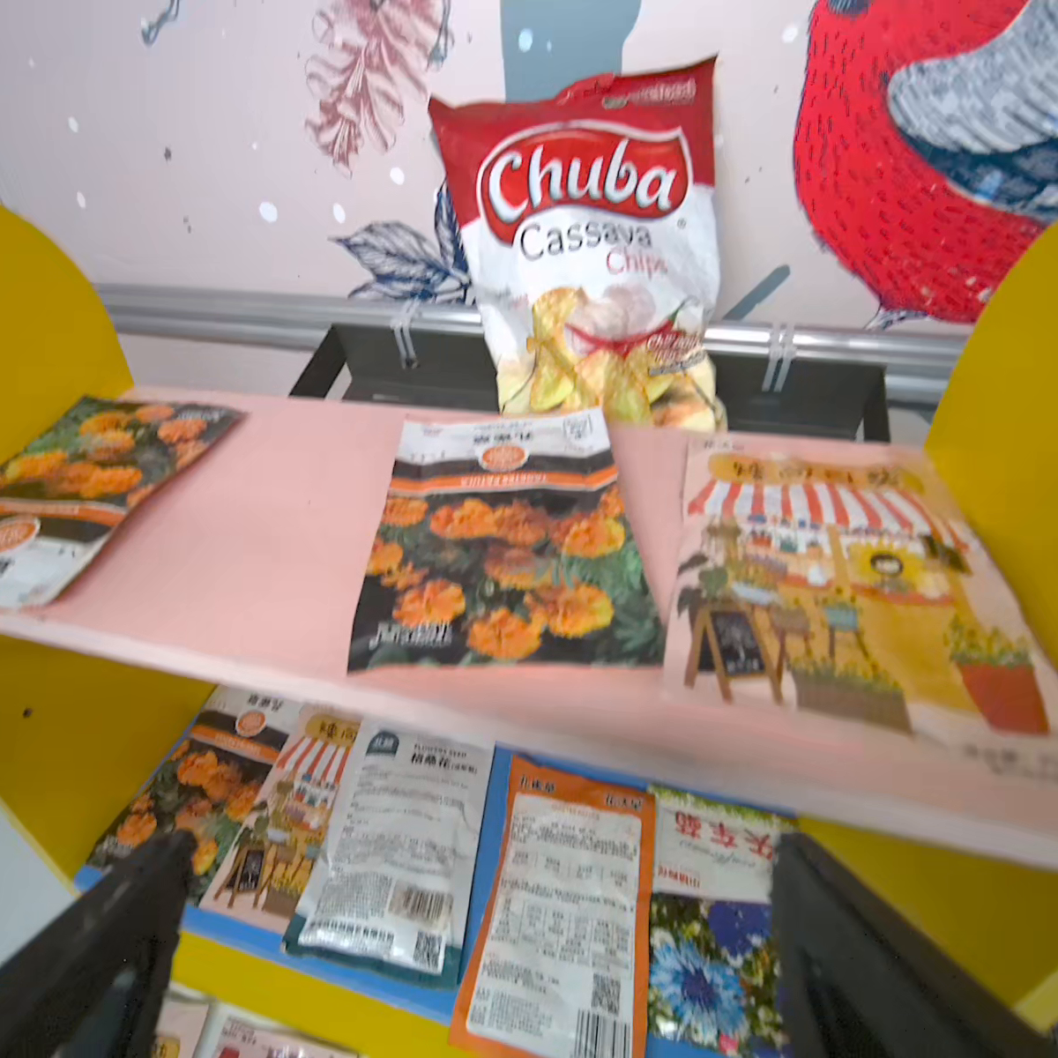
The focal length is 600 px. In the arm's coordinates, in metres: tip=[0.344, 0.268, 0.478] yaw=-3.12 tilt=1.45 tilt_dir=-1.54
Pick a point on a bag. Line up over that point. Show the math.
Bag: at (584, 174)
Spot straight below the gripper: (480, 1017)
Offset right in the image ≈ 0.065 m
Offset up in the image ≈ 0.359 m
Image right, in the arm's axes = (cos(yaw), sin(yaw)) = (cos(-3.12), sin(-3.12)) = (-1.000, -0.022)
Image up, in the arm's axes = (-sin(yaw), cos(yaw)) = (0.022, -1.000)
Move = offset right × image right + offset up × image up = 0.065 × (-1.000, -0.022) + 0.359 × (0.022, -1.000) = (-0.057, -0.360) m
Goal = tip + move = (0.344, 0.268) + (-0.057, -0.360) = (0.287, -0.092) m
Distance to move = √((-0.057)² + (-0.360)²) = 0.364 m
Already lined up (within 0.02 m)? 0.364 ≥ 0.02, so no
